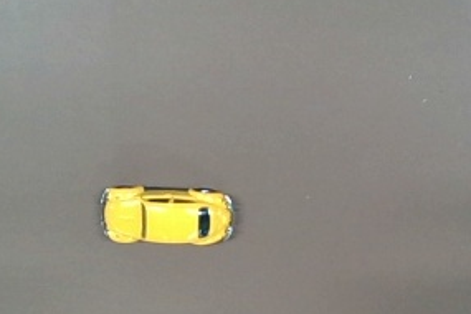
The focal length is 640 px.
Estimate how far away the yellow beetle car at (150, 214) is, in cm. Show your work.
Actual size ≈ 10.9 cm
Endpoints: (102, 212), (233, 218)
Apparent size = √((233 - 102)² + (218 - 212)²) = 131 px
Distance = focal length × actual size / apparent size = 640 × 10.9 / 131 = 53.3 cm
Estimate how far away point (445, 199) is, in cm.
54.8
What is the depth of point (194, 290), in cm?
56.6
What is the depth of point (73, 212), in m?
0.553
